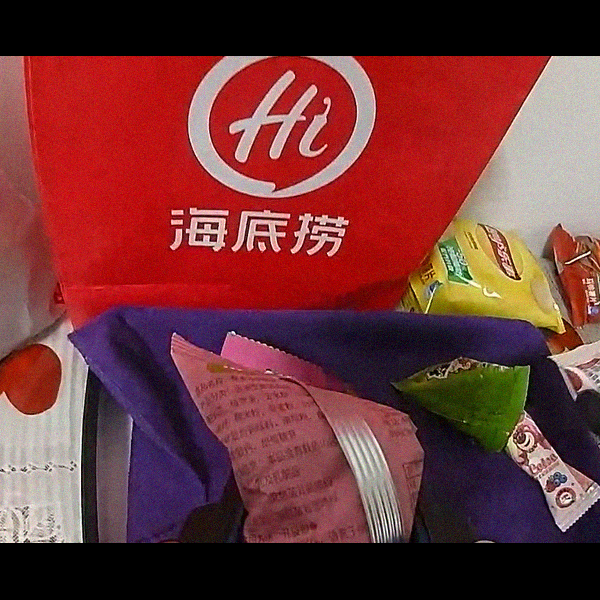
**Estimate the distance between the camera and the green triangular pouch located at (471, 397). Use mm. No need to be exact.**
252 mm

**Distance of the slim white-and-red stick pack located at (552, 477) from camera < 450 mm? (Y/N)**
Y

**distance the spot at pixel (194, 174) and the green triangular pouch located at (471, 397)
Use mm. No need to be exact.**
208 mm

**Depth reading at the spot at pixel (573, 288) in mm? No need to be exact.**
417 mm

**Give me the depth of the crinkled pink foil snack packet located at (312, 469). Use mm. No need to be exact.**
88 mm

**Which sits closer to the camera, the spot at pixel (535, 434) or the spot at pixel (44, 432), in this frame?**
the spot at pixel (44, 432)

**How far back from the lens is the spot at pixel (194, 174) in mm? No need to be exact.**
191 mm

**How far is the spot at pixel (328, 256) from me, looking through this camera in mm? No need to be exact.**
247 mm

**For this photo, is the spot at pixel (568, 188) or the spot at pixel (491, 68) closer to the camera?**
the spot at pixel (491, 68)

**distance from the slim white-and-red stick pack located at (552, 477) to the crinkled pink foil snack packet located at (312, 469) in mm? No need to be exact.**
232 mm

